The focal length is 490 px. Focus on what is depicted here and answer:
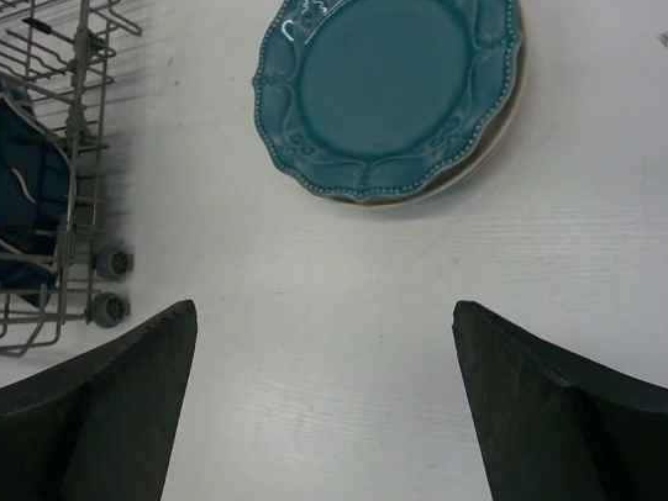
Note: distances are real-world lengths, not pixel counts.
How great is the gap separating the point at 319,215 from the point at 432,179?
0.126m

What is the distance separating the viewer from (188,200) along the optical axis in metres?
0.473

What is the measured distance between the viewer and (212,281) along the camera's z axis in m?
0.451

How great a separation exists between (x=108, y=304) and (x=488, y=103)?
387 mm

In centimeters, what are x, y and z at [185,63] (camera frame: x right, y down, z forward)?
(-15.3, -19.3, 49.3)

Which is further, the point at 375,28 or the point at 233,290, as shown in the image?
the point at 233,290

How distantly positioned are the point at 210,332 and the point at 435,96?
0.282 metres

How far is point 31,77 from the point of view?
0.551 m

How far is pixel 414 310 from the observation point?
371mm

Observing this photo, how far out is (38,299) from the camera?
441mm

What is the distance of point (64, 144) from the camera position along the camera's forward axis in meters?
0.444

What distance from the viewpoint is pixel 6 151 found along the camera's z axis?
1.300 feet

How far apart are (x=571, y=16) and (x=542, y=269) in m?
0.185

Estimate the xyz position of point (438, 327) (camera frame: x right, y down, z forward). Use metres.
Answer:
(0.078, 0.057, 0.363)

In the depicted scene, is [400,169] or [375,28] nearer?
[400,169]

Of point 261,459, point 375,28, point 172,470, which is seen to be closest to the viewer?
point 375,28

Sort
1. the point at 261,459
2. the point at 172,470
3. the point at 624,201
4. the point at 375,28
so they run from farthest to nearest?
1. the point at 172,470
2. the point at 261,459
3. the point at 375,28
4. the point at 624,201

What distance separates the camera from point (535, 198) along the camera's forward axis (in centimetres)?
34.4

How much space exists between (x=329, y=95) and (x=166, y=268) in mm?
236

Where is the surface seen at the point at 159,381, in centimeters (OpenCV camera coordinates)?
(-4.2, 3.2, 11.8)

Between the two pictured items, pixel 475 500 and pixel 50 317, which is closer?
pixel 475 500

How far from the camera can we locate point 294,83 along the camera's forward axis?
0.382 m

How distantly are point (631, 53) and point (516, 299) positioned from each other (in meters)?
0.186
